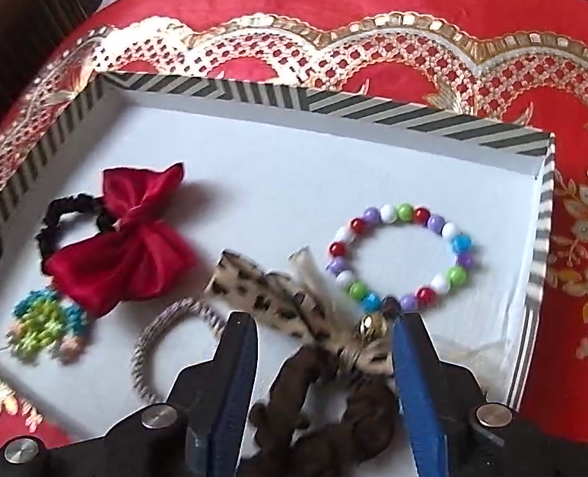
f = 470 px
Is the leopard bow at pixel (x=290, y=300) farther from the camera than the red bow at pixel (x=137, y=251), or is it the other way around?
=> the red bow
From where the camera stands, is pixel (x=57, y=264) or the brown scrunchie at pixel (x=313, y=437) closer?
=> the brown scrunchie at pixel (x=313, y=437)
Report the depth difference of pixel (x=424, y=87) with respect to pixel (x=354, y=443).
=> 10.0 cm
